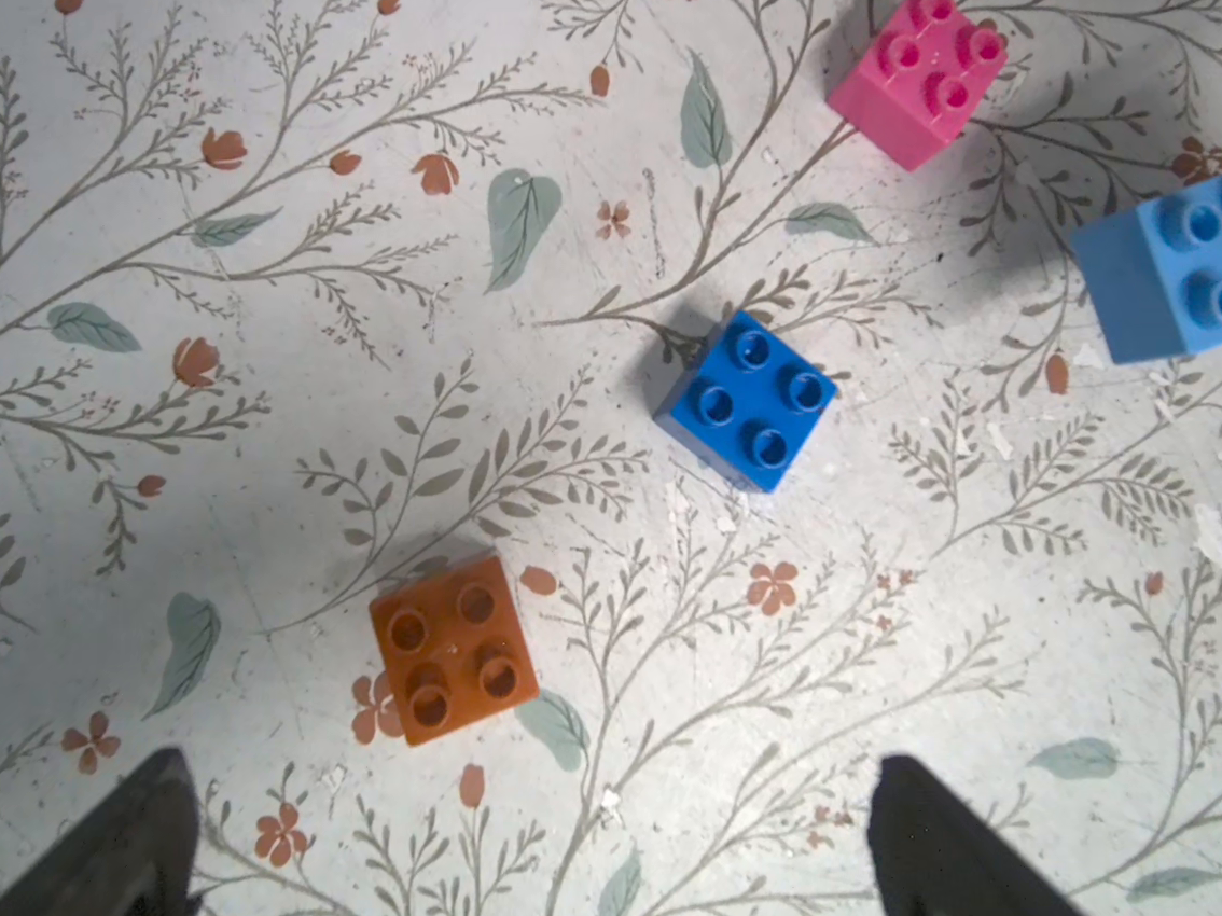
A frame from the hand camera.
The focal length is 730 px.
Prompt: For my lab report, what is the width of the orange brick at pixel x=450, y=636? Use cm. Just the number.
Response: 3.1

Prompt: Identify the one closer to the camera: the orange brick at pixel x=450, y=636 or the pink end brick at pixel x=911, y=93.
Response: orange brick

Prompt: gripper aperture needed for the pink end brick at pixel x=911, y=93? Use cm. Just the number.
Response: 3.1

